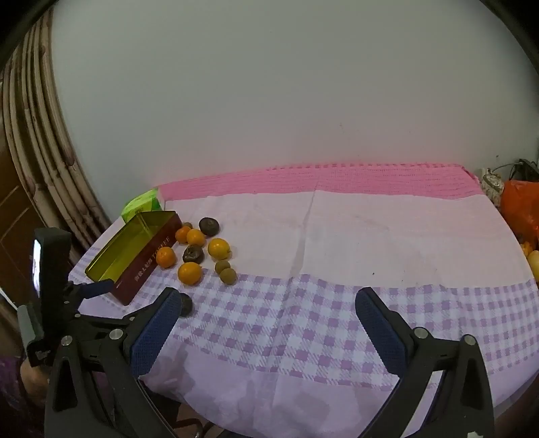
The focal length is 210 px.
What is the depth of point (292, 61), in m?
0.399
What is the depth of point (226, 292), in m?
0.316
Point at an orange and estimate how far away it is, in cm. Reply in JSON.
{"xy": [189, 273], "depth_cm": 33.1}
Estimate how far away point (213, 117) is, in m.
0.564
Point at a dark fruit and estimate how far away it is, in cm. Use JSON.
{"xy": [208, 225], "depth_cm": 42.3}
